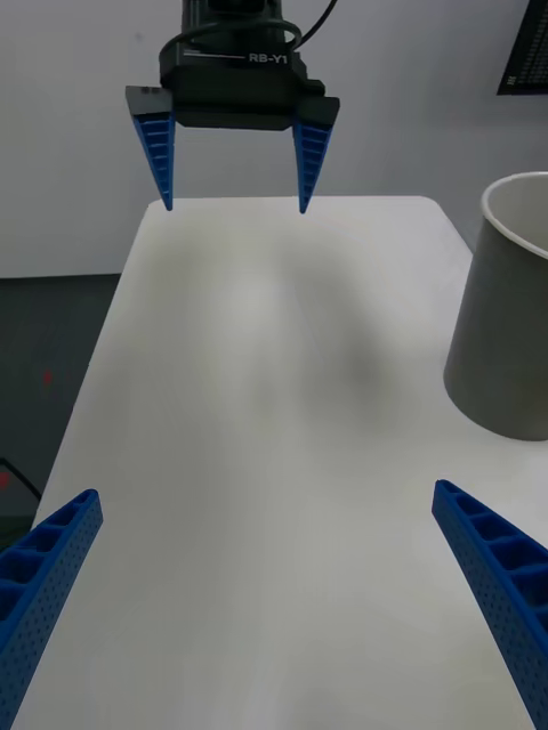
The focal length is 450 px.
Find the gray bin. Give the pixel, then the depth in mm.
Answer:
[509,321], 415 mm

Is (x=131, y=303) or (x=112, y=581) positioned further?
(x=131, y=303)

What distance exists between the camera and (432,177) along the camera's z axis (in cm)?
180.7

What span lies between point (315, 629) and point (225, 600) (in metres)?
0.079

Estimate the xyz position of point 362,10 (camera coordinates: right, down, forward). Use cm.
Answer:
(29.6, -113.2, 139.9)

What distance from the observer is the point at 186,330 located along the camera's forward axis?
63.3 centimetres

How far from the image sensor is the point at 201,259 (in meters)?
0.767

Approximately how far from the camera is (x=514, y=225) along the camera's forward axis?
495mm

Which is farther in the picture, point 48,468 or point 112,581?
point 48,468

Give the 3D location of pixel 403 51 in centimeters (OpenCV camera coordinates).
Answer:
(45.2, -106.4, 148.6)

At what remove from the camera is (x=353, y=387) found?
1.841ft

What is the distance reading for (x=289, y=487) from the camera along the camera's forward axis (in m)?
0.461

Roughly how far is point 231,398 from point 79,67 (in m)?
1.459

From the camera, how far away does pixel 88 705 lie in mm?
325

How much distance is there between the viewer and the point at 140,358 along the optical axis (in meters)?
0.589

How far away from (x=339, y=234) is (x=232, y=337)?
1.139 ft

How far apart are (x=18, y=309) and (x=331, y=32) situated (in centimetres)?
157.4

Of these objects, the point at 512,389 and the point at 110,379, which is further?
the point at 110,379
